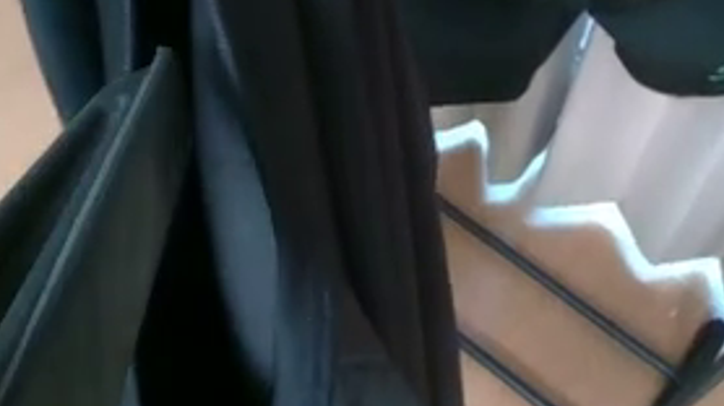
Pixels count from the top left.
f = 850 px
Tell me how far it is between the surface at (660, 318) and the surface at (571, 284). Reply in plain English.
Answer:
The surface at (571, 284) lies at a distance from the surface at (660, 318) of about 0.5 ft.
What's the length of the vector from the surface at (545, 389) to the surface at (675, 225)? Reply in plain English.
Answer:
As the crow flies, the surface at (545, 389) to the surface at (675, 225) is 1.0 ft.
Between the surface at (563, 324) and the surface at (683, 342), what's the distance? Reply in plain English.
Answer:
A straight line from the surface at (563, 324) to the surface at (683, 342) would be 0.6 ft long.
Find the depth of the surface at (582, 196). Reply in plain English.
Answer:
From the look of it, the surface at (582, 196) is 4.6 ft from the camera.
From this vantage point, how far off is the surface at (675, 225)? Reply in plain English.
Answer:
The picture puts the surface at (675, 225) at a depth of 4.1 ft.
